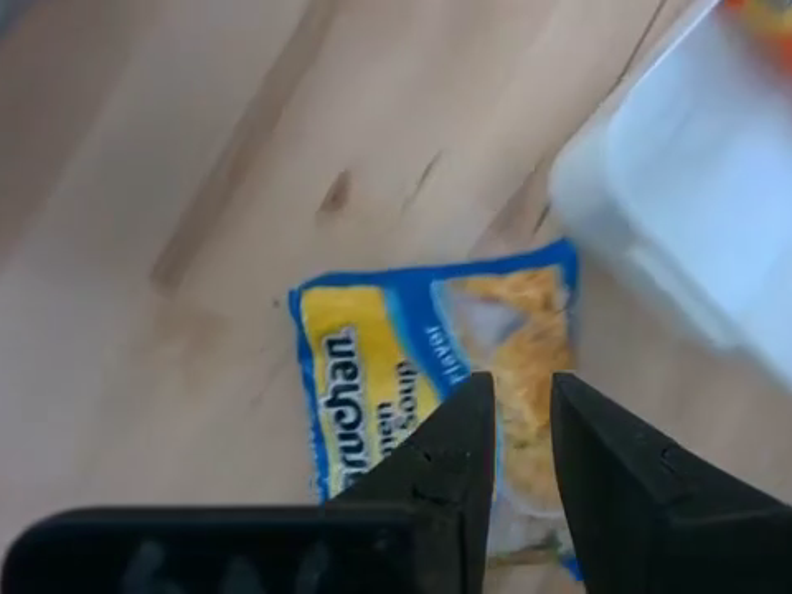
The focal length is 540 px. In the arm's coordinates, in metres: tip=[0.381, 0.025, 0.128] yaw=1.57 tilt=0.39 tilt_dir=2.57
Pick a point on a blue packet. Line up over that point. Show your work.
Blue packet: pixel (436, 380)
Where the gripper would land: (445, 345)
Offset right in the image ≈ -0.003 m
Offset up in the image ≈ -0.014 m
Image right, in the arm's axes = (cos(yaw), sin(yaw)) = (cos(1.57), sin(1.57)) = (0.001, 1.000)
Image up, in the arm's axes = (-sin(yaw), cos(yaw)) = (-1.000, 0.001)
Move = offset right × image right + offset up × image up = -0.003 × (0.001, 1.000) + (-0.014) × (-1.000, 0.001) = (0.014, -0.003) m
Target = tip + move = (0.381, 0.025) + (0.014, -0.003) = (0.395, 0.022) m
Length of the move = √(0.014² + (-0.003)²) = 0.014 m
Lined up already (within 0.02 m)? 0.014 < 0.02, so yes
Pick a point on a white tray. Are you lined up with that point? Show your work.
White tray: pixel (784, 248)
Where the gripper would land: (445, 345)
Offset right in the image ≈ 0.176 m
Offset up in the image ≈ 0.042 m
Image right, in the arm's axes = (cos(yaw), sin(yaw)) = (cos(1.57), sin(1.57)) = (0.001, 1.000)
Image up, in the arm's axes = (-sin(yaw), cos(yaw)) = (-1.000, 0.001)
Move = offset right × image right + offset up × image up = 0.176 × (0.001, 1.000) + 0.042 × (-1.000, 0.001) = (-0.042, 0.176) m
Target = tip + move = (0.381, 0.025) + (-0.042, 0.176) = (0.339, 0.201) m
Length of the move = √((-0.042)² + 0.176²) = 0.181 m
Lined up (within 0.02 m)? 0.181 ≥ 0.02, so no
